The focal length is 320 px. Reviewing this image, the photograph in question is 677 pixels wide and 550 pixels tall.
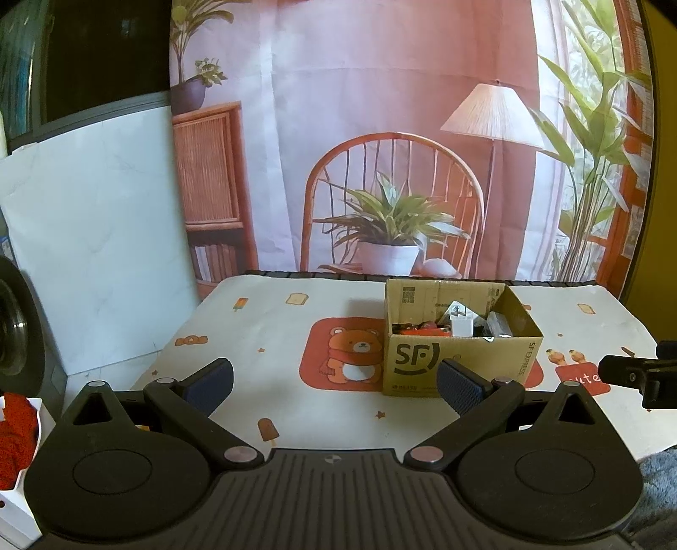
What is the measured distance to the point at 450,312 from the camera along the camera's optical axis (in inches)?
19.27

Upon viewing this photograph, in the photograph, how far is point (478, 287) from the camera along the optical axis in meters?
0.472

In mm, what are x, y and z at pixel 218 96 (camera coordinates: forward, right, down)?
(599, -263, -436)

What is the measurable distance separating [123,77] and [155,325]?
1.047 meters

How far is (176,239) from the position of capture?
1117 mm

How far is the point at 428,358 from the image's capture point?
1.186 ft

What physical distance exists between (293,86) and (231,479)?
704 millimetres

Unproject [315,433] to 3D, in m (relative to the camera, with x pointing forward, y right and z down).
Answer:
(0.356, -0.022, 0.179)

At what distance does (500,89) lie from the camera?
498mm

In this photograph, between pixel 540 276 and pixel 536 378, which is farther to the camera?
pixel 540 276

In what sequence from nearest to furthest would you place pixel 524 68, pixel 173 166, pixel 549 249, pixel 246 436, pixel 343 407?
pixel 246 436, pixel 343 407, pixel 524 68, pixel 549 249, pixel 173 166

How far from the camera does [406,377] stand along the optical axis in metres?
0.380

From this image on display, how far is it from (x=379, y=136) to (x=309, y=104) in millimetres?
164

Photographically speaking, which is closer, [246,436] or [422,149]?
[246,436]

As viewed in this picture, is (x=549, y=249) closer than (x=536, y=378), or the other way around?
(x=536, y=378)

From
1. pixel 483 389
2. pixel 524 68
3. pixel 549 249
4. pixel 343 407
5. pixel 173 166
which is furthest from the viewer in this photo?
pixel 173 166

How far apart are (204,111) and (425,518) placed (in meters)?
0.799

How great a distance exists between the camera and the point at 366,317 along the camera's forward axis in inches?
22.88

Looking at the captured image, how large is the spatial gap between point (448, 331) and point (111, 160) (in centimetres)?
120.0

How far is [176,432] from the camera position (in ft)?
0.231

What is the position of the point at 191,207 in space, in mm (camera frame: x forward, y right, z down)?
(743, -363, -202)

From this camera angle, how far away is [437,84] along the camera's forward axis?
525 millimetres

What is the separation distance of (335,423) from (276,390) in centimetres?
10.1
